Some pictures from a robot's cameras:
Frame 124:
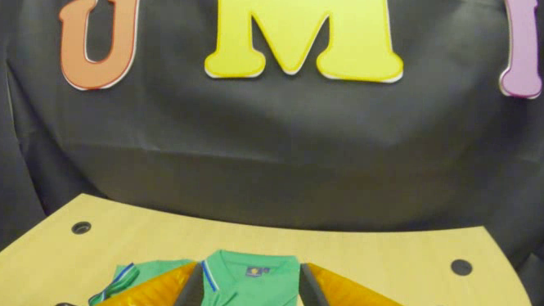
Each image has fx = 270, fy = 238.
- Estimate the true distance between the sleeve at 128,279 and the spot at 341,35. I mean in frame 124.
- That's roughly 59.7 centimetres.
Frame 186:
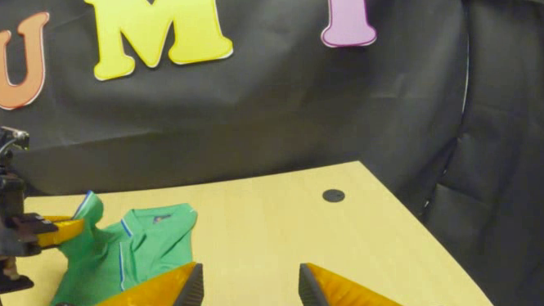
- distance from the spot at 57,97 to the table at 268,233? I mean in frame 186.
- It comes to 65.7 centimetres.
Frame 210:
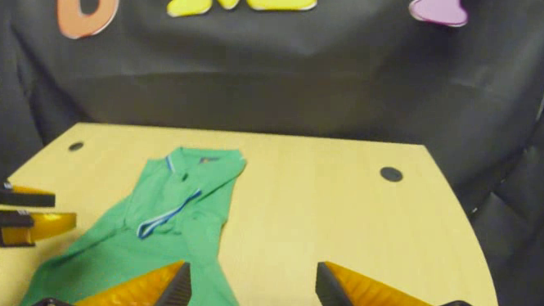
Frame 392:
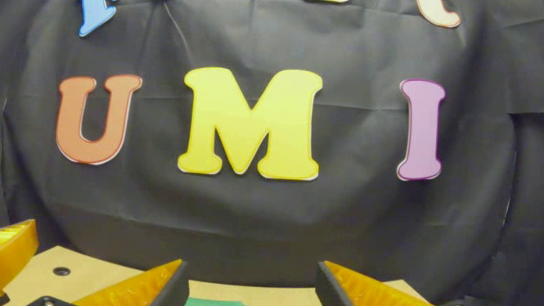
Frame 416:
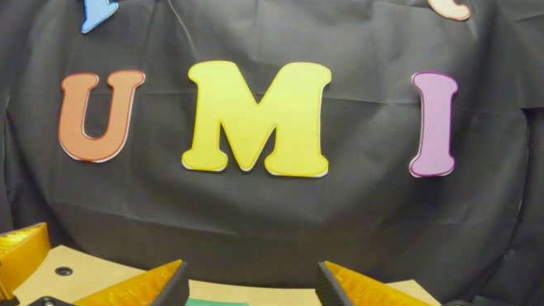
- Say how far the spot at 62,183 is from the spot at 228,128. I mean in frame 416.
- Around 54.6 centimetres.
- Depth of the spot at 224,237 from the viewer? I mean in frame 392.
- Roughly 61.9 centimetres.
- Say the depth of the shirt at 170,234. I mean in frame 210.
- Roughly 36.9 centimetres from the viewpoint.
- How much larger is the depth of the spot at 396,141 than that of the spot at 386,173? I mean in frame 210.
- Looks like 12.0 centimetres.
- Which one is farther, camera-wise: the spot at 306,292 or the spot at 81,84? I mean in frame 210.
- It's the spot at 81,84.
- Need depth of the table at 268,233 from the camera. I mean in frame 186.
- The depth is 49.0 centimetres.
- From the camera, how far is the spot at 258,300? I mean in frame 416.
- That's 53.9 centimetres.
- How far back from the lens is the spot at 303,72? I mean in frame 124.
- About 42.5 centimetres.
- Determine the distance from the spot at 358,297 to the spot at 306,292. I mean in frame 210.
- My estimate is 24.0 centimetres.
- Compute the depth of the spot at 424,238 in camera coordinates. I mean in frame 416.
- 59.2 centimetres or so.
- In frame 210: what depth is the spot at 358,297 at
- Approximately 9.8 centimetres.
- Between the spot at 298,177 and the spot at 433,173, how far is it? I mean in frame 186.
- About 51.3 centimetres, straight-line.
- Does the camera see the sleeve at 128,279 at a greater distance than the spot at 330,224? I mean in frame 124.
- no
